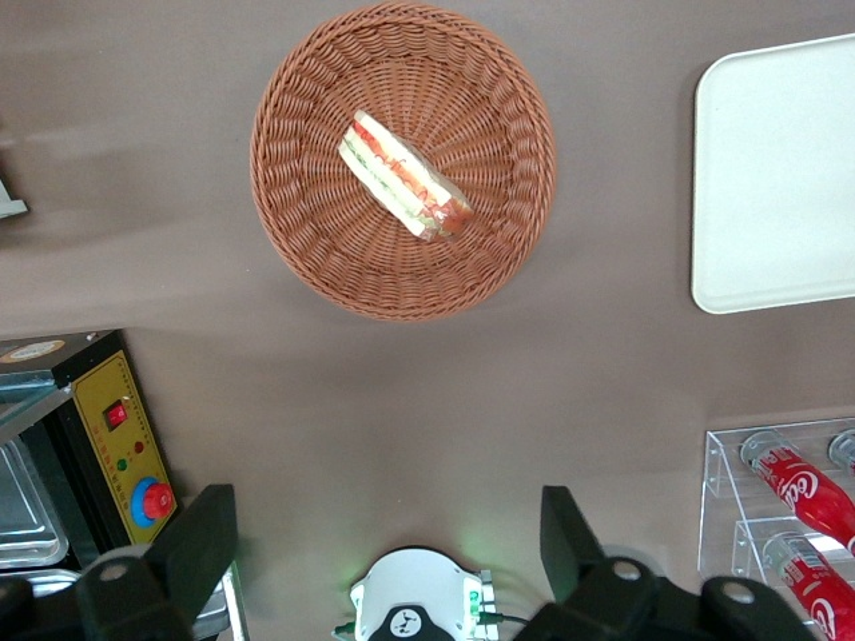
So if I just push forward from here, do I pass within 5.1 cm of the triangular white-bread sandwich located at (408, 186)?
no
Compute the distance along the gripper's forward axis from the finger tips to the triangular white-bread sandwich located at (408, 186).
0.307 m
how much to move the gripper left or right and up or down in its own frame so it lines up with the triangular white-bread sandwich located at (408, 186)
0.006 m left / 0.125 m up
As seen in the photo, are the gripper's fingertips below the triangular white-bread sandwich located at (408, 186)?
yes
